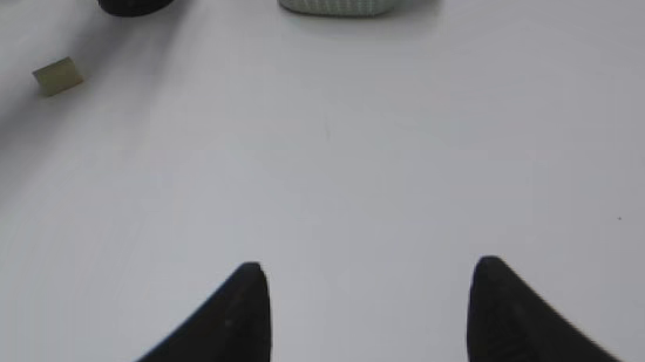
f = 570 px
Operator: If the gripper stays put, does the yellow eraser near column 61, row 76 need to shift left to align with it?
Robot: Nope.
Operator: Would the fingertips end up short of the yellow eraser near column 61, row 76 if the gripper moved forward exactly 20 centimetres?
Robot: Yep.
